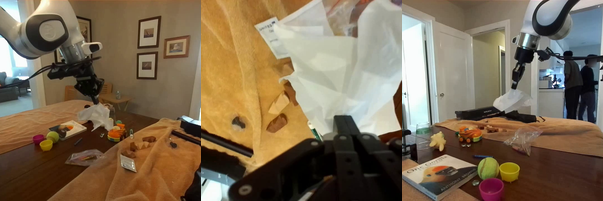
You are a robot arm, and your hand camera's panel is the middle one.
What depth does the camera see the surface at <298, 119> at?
21.0 inches
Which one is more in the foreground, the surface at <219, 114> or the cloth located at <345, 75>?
the cloth located at <345, 75>
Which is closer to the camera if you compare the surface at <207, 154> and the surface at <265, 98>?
the surface at <265, 98>
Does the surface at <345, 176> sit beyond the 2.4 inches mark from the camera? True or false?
true
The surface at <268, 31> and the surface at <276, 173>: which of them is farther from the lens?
the surface at <268, 31>
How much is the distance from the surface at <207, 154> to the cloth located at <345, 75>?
25.9 inches
